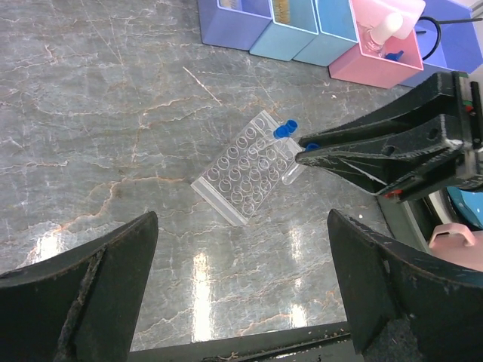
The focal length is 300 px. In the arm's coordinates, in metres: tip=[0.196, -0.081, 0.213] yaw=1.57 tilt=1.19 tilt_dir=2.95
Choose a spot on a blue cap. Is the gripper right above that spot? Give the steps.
Blue cap: at (282, 132)
Going straight down, the gripper lands at: (163, 242)
Offset right in the image: about 0.102 m
Offset up in the image: about 0.115 m
Image right, in the arm's axes = (cos(yaw), sin(yaw)) = (cos(1.57), sin(1.57)) = (0.001, 1.000)
Image up, in the arm's axes = (-sin(yaw), cos(yaw)) = (-1.000, 0.001)
Move = offset right * image right + offset up * image up = 0.102 * (0.001, 1.000) + 0.115 * (-1.000, 0.001) = (-0.115, 0.102) m
Target = tip + move = (0.196, -0.081) + (-0.115, 0.102) = (0.081, 0.021) m
Distance to move = sqrt((-0.115)^2 + 0.102^2) = 0.154 m
Lined up (within 0.02 m)? 0.154 >= 0.02, so no
